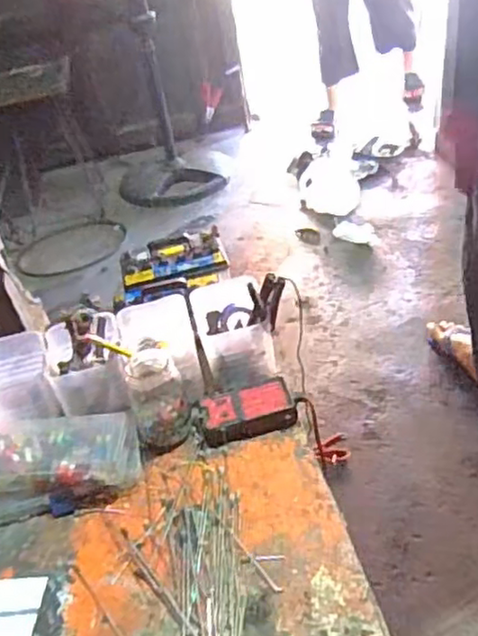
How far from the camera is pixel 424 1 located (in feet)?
8.328

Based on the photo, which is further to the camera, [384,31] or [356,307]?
[384,31]

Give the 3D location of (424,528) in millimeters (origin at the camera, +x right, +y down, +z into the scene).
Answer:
(320, 360, 1144)

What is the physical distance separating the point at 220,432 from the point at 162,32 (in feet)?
5.790

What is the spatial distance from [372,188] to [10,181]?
1.219 meters

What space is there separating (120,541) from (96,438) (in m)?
0.114

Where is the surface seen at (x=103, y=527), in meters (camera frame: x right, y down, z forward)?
(-0.139, 0.213, 0.689)

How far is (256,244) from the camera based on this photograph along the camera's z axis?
195.8 cm

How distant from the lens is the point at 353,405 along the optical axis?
4.586ft

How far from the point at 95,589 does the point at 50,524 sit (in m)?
0.099

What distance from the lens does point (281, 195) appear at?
218.7 cm

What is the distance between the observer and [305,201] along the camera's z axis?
6.949ft

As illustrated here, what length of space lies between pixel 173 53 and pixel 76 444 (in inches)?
72.51

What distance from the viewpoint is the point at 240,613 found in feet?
1.956

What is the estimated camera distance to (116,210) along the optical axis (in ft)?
7.477

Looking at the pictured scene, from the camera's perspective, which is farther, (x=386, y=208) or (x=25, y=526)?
(x=386, y=208)

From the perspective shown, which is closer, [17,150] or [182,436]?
[182,436]

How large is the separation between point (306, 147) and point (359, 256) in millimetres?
773

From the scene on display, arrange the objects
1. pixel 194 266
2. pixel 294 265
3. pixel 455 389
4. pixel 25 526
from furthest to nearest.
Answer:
pixel 294 265
pixel 194 266
pixel 455 389
pixel 25 526

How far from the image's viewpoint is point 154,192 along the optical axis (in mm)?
2334

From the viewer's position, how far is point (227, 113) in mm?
2557

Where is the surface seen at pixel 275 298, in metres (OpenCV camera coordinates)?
(0.043, -0.024, 0.765)

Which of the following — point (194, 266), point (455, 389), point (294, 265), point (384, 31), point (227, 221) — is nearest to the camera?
point (455, 389)
